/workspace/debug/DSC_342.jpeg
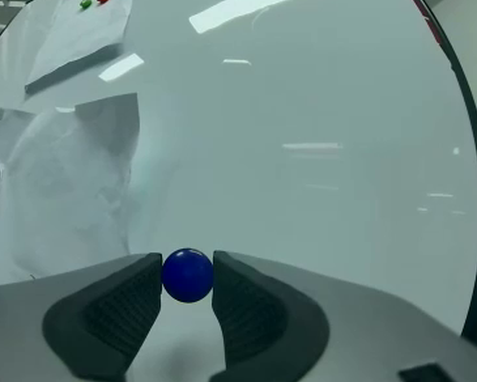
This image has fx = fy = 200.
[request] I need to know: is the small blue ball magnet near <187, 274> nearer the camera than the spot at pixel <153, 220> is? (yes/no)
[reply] Yes
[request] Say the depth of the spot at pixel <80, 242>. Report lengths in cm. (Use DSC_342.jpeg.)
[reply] The spot at pixel <80, 242> is at a depth of 13.9 centimeters.
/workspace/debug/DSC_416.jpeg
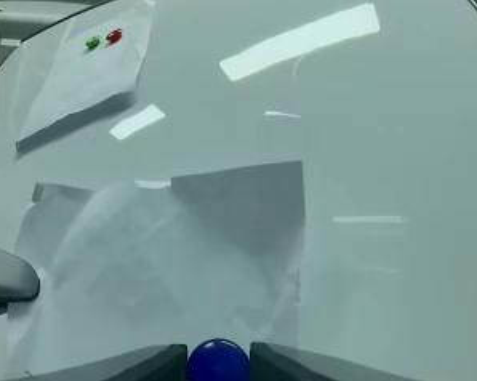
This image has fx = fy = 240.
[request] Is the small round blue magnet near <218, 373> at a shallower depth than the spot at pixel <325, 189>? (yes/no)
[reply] Yes
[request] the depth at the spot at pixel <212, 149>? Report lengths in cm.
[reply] The spot at pixel <212, 149> is at a depth of 18.8 centimeters.
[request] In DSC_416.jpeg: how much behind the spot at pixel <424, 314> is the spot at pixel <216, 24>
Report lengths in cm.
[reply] The depth gap between the spot at pixel <424, 314> and the farther spot at pixel <216, 24> is 17.9 centimeters.
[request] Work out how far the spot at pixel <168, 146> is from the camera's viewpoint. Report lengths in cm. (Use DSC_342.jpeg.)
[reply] The range from the camera to the spot at pixel <168, 146> is 15.4 centimeters.
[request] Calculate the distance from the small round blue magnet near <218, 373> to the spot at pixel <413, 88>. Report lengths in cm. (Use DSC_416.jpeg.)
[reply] Measured in 3D, the distance from the small round blue magnet near <218, 373> to the spot at pixel <413, 88> is 25.9 centimeters.
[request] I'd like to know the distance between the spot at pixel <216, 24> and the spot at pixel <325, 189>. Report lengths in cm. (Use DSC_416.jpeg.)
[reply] The distance separating the spot at pixel <216, 24> and the spot at pixel <325, 189> is roughly 26.5 centimeters.
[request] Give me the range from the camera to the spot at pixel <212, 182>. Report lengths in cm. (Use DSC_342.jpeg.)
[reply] The depth of the spot at pixel <212, 182> is 14.8 centimeters.
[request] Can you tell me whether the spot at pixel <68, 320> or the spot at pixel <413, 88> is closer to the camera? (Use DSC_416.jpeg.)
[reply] Checking the spot at pixel <68, 320> against the spot at pixel <413, 88>, the one with less depth is the spot at pixel <68, 320>.
